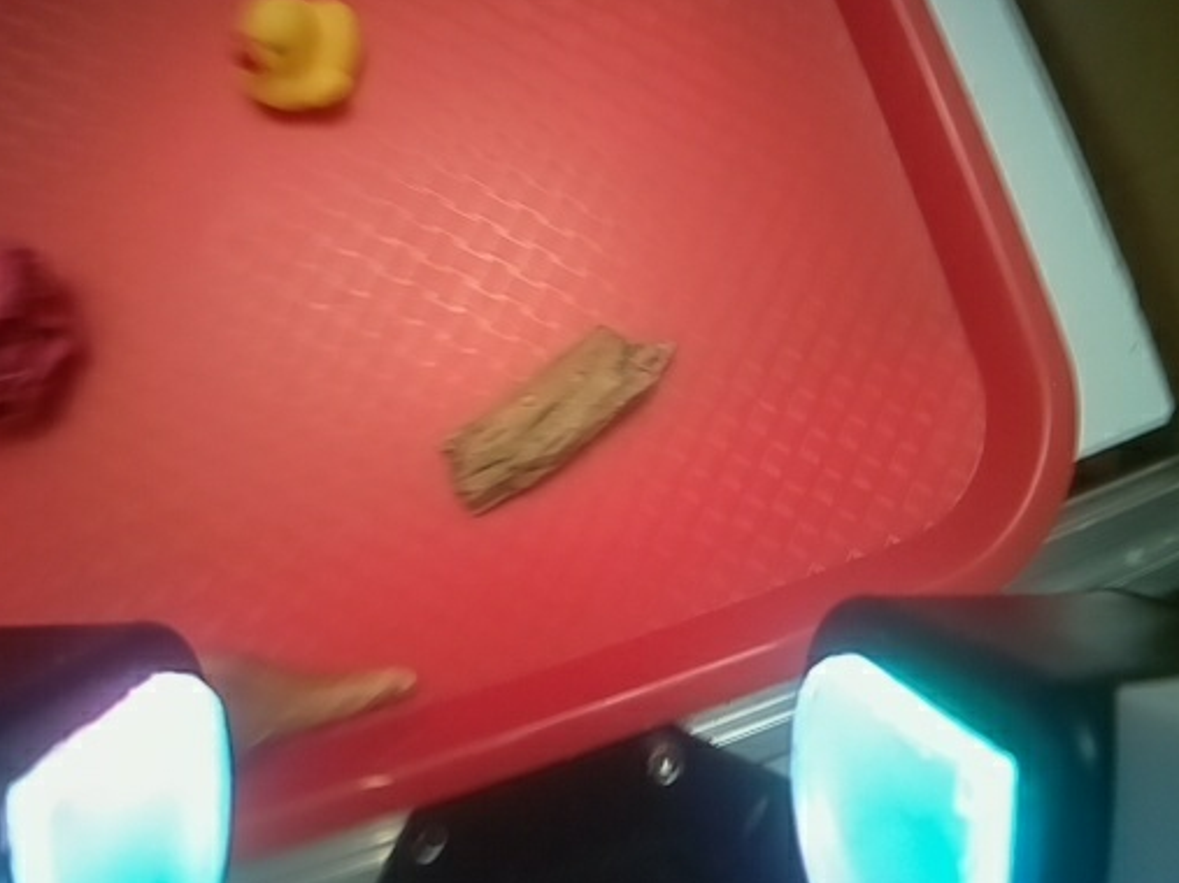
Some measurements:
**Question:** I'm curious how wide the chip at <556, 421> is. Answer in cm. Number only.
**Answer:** 2.5

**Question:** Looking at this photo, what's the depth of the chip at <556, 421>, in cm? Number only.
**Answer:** 21.2

